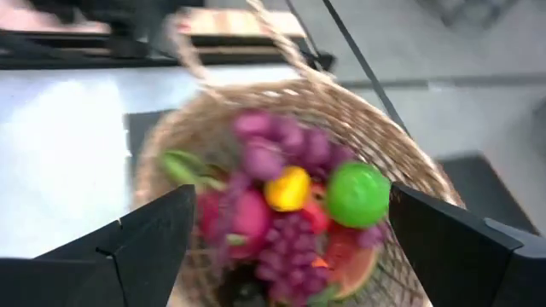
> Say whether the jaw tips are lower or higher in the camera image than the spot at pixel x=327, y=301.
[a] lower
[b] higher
b
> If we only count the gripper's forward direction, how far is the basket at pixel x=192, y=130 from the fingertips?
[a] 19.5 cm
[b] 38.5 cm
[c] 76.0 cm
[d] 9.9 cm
a
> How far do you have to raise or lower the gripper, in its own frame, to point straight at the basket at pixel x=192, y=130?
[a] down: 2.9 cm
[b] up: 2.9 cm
a
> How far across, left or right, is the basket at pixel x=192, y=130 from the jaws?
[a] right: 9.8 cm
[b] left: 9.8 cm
b
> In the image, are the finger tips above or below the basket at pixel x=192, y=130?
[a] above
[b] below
b
